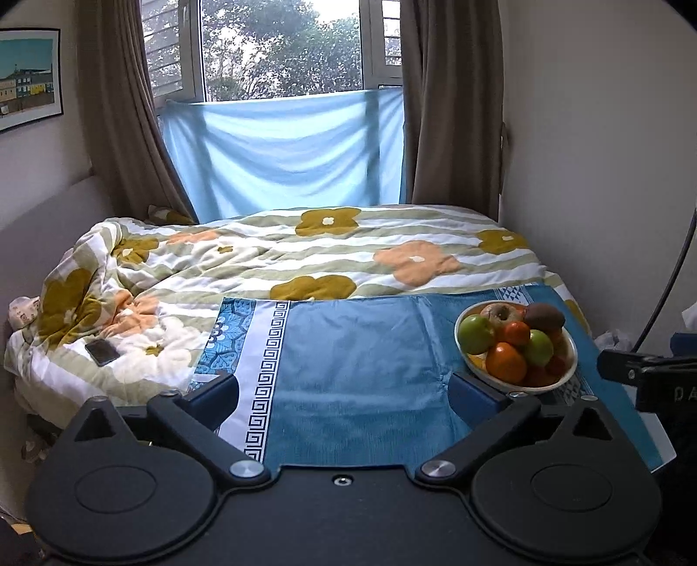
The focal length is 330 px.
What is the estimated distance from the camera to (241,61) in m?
1.30

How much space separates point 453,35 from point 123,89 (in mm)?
1677

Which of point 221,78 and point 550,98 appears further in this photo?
point 221,78

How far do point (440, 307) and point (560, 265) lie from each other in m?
0.93

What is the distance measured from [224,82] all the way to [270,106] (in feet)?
1.01

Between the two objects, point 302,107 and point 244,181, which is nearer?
point 302,107

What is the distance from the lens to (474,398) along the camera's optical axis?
10.8cm

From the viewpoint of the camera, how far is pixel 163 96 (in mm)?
1314

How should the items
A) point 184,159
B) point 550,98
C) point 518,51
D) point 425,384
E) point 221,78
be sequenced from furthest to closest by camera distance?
1. point 184,159
2. point 221,78
3. point 518,51
4. point 550,98
5. point 425,384

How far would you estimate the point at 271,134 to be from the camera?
5.048ft

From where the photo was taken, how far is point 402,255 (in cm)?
111.0

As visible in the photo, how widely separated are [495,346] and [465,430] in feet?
0.39

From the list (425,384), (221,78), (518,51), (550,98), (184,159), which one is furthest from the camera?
(184,159)

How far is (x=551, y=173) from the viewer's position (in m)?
1.07

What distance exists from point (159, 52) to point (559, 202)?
2144 millimetres

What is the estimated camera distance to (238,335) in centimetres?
52.2

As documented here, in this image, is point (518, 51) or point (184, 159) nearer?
point (518, 51)

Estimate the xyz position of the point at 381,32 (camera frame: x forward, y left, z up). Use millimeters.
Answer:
(1260, -202, 1419)

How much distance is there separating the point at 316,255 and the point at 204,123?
3.548 ft

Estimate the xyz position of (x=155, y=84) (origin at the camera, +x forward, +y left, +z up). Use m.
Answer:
(1.297, 1.059, 1.230)

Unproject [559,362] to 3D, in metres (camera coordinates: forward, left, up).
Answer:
(0.393, -0.317, -0.089)

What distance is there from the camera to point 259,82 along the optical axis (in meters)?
1.38

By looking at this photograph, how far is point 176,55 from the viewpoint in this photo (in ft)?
4.00
